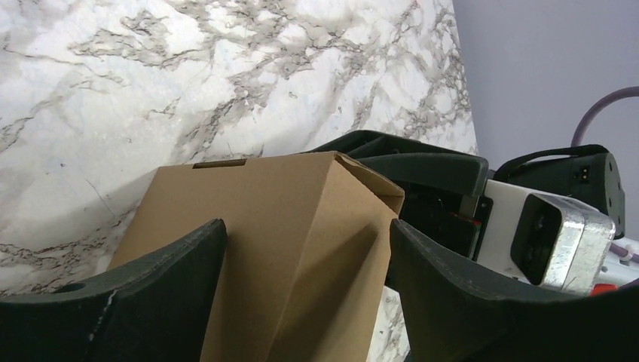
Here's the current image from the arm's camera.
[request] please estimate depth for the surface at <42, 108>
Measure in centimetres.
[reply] About 20.3 centimetres
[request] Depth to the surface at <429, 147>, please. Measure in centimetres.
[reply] About 20.8 centimetres
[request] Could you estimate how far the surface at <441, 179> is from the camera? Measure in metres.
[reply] About 0.191 metres
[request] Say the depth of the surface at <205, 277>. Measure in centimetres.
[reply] About 12.1 centimetres
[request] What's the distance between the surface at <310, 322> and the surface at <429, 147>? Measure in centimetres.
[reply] About 13.4 centimetres
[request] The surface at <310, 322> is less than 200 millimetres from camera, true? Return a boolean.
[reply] True
